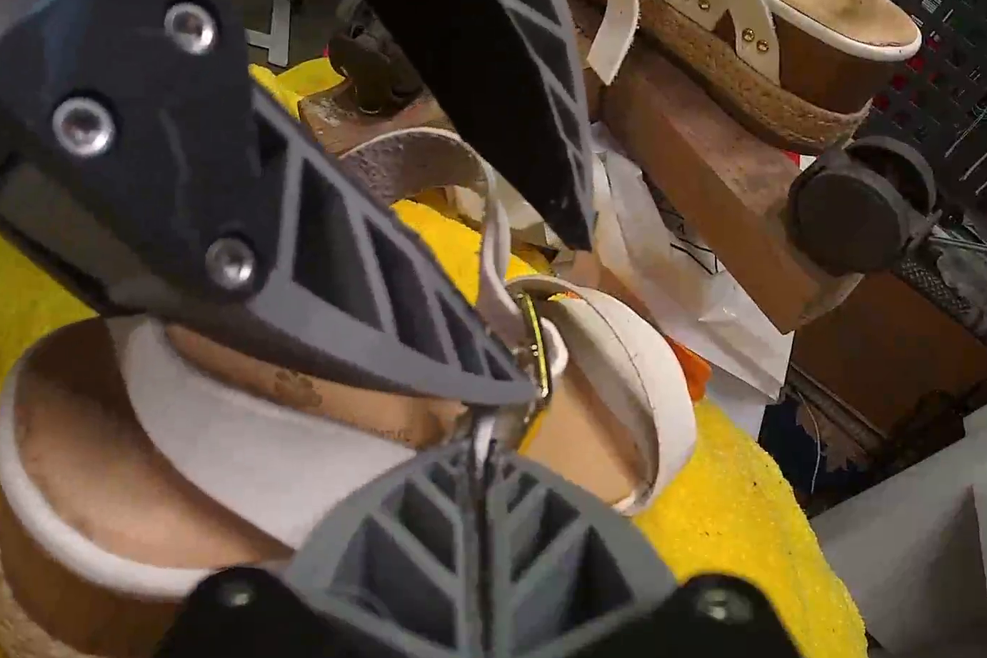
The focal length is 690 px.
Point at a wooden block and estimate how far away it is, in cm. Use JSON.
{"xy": [721, 178], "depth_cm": 29.0}
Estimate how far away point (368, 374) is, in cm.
9.9
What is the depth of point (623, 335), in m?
0.250
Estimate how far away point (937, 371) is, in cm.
154.1
